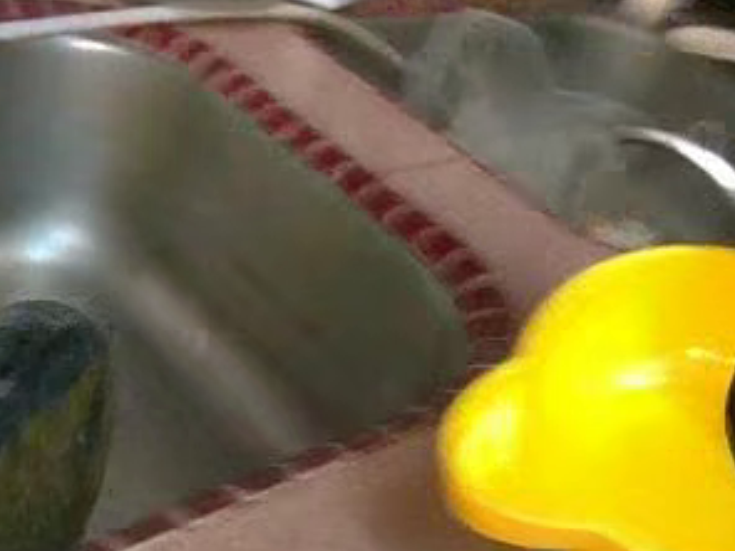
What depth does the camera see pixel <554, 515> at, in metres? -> approximately 0.243 m
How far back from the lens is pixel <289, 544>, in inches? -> approximately 10.7 in
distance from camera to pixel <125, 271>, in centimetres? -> approximately 57.6 cm
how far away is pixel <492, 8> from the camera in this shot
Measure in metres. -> approximately 0.764 m
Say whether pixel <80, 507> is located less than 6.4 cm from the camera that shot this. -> no
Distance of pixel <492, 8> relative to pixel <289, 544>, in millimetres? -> approximately 577 mm
